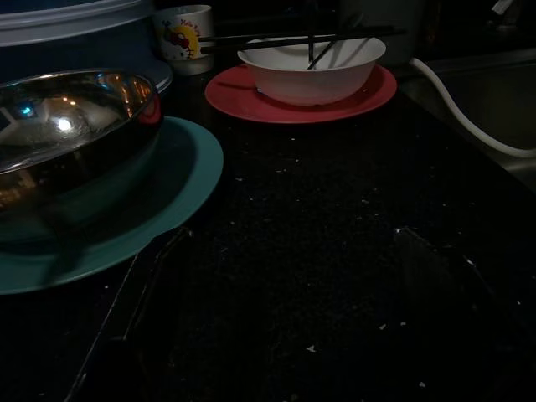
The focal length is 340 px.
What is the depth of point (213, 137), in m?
0.30
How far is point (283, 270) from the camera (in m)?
0.20
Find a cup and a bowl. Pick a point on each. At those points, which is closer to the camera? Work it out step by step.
Cup: at (179, 25), depth ≈ 46.3 cm
Bowl: at (337, 77), depth ≈ 33.0 cm
Comparison: 33.0 < 46.3
Closer to the camera: bowl
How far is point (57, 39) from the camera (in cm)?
32.5
